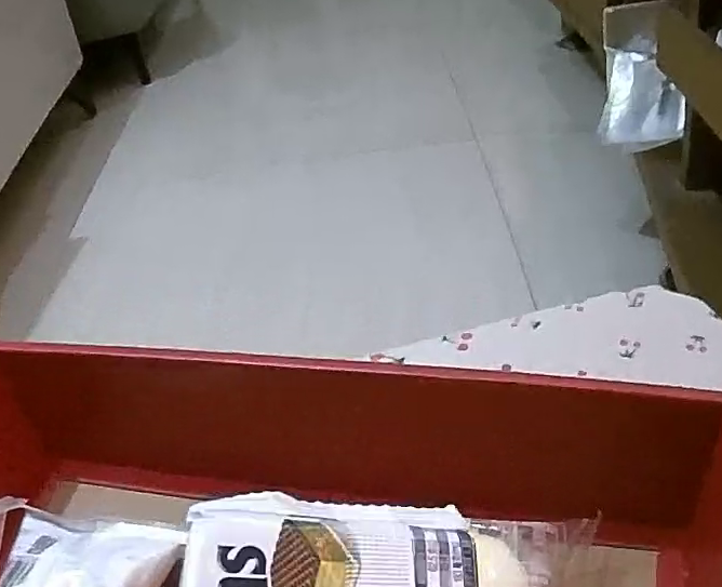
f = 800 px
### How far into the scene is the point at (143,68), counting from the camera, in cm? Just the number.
157.9

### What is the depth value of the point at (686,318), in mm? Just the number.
369

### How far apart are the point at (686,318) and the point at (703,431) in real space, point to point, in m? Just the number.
0.146

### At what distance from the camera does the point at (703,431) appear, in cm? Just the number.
23.6

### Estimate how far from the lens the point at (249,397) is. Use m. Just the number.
0.277

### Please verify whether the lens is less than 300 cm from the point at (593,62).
Yes

